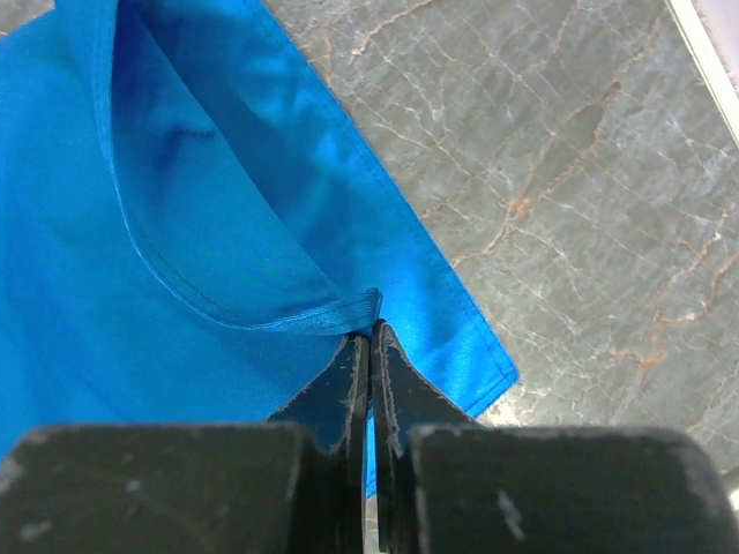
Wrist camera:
[request] Pixel (707, 30) from pixel (194, 362), distance? Give it in cm. A rough figure will do.
[reply] 31 cm
[request] Range to pixel (407, 237)? Give it in cm. A rough figure will do.
[reply] 23 cm
[request] Camera-wise, pixel (707, 30) or pixel (479, 54), which is closer?
[reply] pixel (479, 54)
[request] What's the 3D distance pixel (407, 237) to pixel (664, 219)? Give it in cm. A rough figure will do.
[reply] 12 cm
[request] I want to know how far pixel (194, 362) is from the camera. Give it in cm. A rough figure will do.
[reply] 22 cm
[request] Let me know the depth of pixel (461, 105). Give it in cm. A rough figure will do.
[reply] 22 cm
[request] Could you estimate how far pixel (664, 219) is from the camera? Give it in cm. A rough figure will do.
[reply] 23 cm
